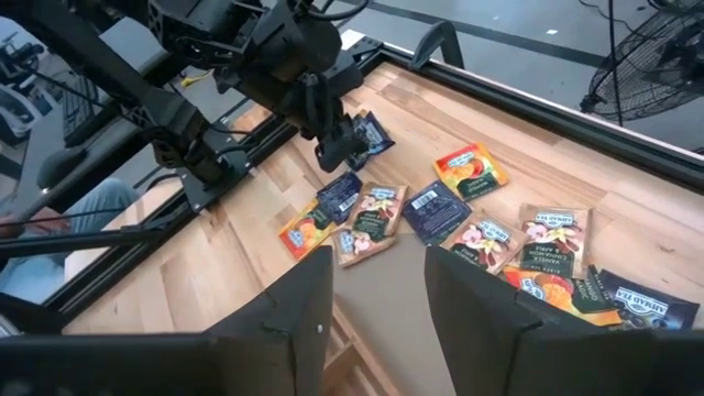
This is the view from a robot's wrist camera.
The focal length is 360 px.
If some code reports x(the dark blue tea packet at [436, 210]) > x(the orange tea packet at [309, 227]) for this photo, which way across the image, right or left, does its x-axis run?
Right.
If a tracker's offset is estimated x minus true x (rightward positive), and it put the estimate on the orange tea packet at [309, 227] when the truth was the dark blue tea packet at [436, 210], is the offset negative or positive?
Negative.
